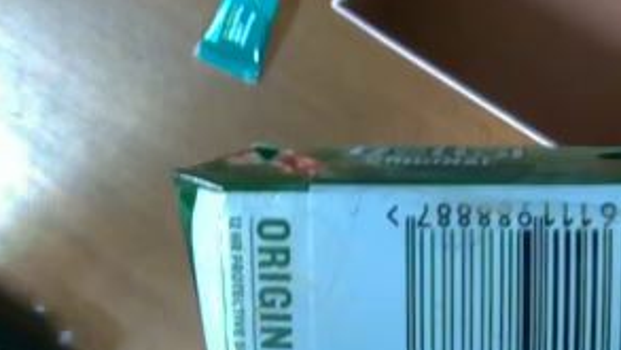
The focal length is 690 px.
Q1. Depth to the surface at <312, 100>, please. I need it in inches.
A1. roughly 14.8 inches

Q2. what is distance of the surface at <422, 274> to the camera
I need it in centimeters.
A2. roughly 6.4 centimeters

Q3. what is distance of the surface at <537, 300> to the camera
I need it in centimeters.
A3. roughly 6.2 centimeters

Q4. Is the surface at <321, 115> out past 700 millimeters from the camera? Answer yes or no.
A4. no

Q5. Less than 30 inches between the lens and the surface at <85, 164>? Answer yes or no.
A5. yes

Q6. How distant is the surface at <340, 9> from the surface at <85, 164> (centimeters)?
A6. roughly 21.8 centimeters

